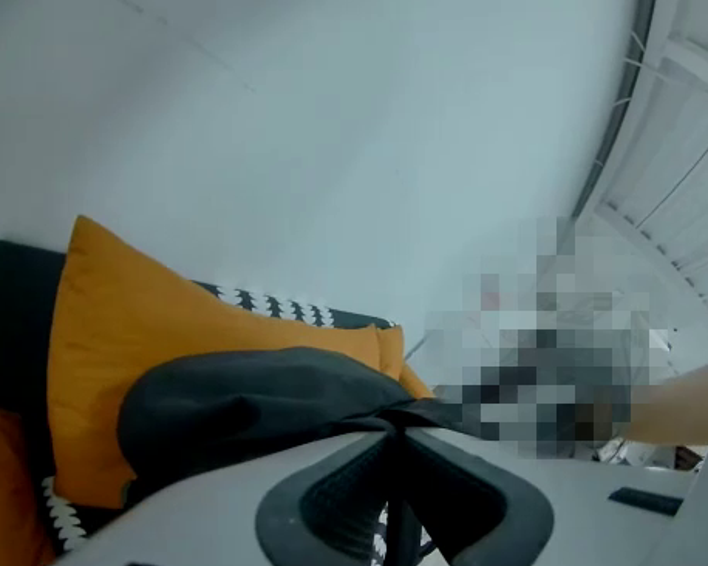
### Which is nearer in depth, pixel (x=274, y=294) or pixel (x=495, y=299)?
Pixel (x=274, y=294)

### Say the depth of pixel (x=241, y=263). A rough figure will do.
Roughly 42cm

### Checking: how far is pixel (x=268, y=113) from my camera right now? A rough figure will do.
Roughly 29cm

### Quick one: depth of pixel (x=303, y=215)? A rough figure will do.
Roughly 43cm

